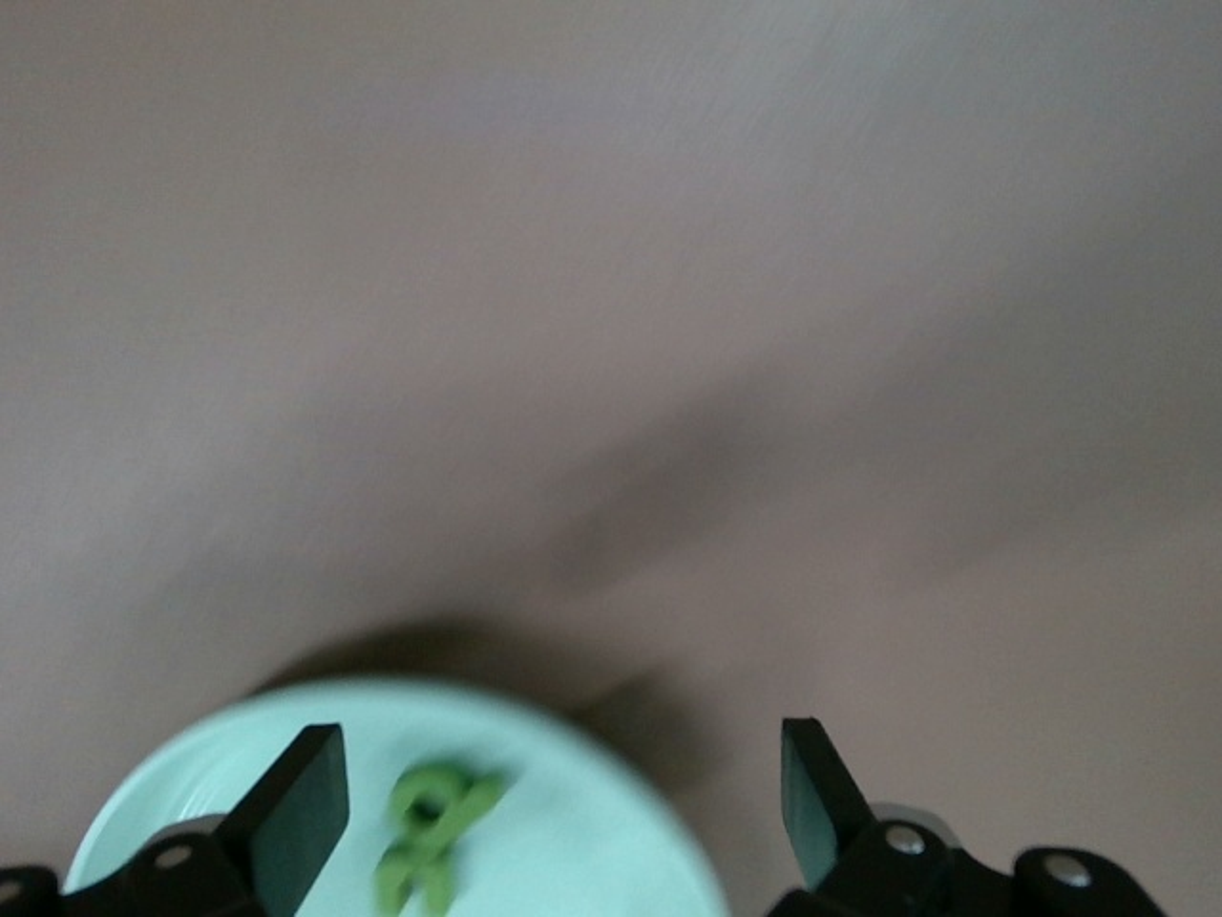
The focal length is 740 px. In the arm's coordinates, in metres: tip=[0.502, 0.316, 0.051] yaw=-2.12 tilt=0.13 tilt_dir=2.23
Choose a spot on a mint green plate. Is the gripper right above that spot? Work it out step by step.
Mint green plate: at (579, 839)
Where the gripper would land: (584, 618)
Error right in the image ≈ -0.002 m
Error up in the image ≈ -0.071 m
Image right, in the arm's axes = (cos(yaw), sin(yaw)) = (cos(-2.12), sin(-2.12)) = (-0.522, -0.853)
Image up, in the arm's axes = (-sin(yaw), cos(yaw)) = (0.853, -0.522)
Move = error right * image right + error up * image up = -0.002 * (-0.522, -0.853) + (-0.071) * (0.853, -0.522) = (-0.060, 0.039) m
Target = tip + move = (0.502, 0.316) + (-0.060, 0.039) = (0.442, 0.355) m
Length of the move = sqrt((-0.060)^2 + 0.039^2) = 0.072 m
Lined up (within 0.02 m)? 0.072 >= 0.02, so no
